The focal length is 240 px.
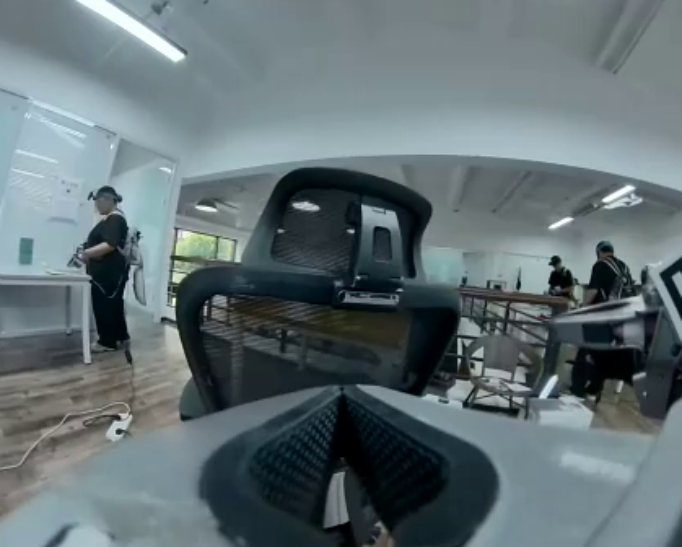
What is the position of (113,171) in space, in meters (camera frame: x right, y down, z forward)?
(-2.769, -1.211, 2.177)

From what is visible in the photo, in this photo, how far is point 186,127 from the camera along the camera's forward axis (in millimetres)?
2906

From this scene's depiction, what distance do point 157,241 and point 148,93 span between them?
204.0cm

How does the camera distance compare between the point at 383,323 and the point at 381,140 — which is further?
the point at 381,140

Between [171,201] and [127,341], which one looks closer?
[127,341]

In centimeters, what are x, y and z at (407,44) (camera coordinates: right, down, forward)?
(71.9, -237.5, 193.5)

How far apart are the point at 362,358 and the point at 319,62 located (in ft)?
10.71

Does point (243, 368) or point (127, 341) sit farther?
point (127, 341)

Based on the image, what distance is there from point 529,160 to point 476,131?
518 millimetres

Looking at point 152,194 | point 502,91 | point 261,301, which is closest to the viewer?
point 261,301

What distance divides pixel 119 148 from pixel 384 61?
3.26 meters

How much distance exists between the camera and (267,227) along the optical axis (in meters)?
0.36

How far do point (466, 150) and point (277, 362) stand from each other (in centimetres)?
219.8

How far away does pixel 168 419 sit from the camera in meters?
1.19

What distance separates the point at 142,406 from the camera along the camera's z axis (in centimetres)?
122.2

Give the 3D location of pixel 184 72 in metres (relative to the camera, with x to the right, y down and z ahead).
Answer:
(-2.057, -2.647, 2.314)

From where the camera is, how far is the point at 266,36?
80.48 inches

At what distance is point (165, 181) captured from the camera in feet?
9.57

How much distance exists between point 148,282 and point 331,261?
3.73m

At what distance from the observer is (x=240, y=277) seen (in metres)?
0.30

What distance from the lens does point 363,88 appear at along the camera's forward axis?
7.028ft

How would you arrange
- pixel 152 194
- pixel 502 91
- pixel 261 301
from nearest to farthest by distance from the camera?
pixel 261 301 < pixel 502 91 < pixel 152 194

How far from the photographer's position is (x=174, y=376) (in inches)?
67.60
